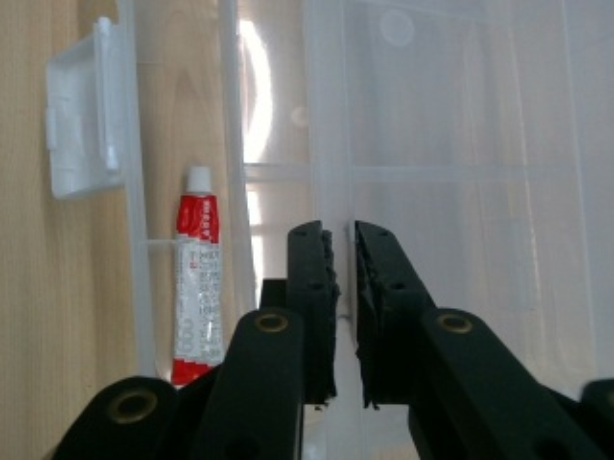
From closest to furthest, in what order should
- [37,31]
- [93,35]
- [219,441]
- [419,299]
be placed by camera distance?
1. [219,441]
2. [419,299]
3. [93,35]
4. [37,31]

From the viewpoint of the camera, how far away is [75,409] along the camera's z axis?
0.230 metres

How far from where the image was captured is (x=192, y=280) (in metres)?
0.249

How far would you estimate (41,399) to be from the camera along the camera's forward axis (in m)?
0.224

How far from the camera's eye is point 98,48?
16.4 cm

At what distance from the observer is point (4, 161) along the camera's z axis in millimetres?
229

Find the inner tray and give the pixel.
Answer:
[336, 115]

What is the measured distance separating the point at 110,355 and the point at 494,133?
0.239 meters

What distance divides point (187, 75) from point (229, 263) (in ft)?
0.415

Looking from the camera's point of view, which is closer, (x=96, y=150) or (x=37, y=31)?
(x=96, y=150)

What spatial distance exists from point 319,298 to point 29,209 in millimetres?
223

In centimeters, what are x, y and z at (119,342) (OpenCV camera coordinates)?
(-11.0, 6.6, 24.2)

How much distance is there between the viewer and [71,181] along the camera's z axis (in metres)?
0.189

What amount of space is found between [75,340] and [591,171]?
0.290 meters

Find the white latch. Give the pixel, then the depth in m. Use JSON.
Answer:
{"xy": [77, 119], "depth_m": 0.195}

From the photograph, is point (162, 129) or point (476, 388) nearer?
point (476, 388)

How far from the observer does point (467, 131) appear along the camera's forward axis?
192 mm

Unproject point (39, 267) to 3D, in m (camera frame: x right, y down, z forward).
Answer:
(-0.150, 0.021, 0.230)

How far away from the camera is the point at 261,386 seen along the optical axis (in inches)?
2.21
